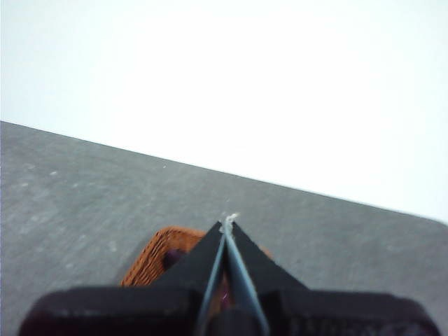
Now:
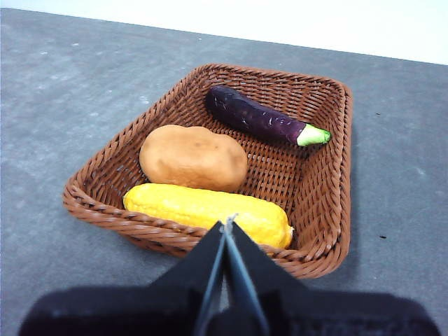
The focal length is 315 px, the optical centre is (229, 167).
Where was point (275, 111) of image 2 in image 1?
hidden
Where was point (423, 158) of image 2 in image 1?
hidden
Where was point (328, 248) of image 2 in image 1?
out of view
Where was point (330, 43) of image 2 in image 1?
[270, 178]
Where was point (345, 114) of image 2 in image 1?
hidden
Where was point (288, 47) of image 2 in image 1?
[236, 179]
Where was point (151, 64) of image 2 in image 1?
[120, 200]
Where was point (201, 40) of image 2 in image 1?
[165, 168]
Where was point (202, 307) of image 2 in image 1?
on the gripper
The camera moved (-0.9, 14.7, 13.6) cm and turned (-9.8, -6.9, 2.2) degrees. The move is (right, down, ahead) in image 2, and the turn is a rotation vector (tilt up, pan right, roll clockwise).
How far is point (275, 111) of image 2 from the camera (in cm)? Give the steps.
Same point in image 1: hidden, so can't triangulate
Estimated depth ~ 33.9 cm
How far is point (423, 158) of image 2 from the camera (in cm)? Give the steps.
Same point in image 1: hidden, so can't triangulate
Estimated depth ~ 37.0 cm
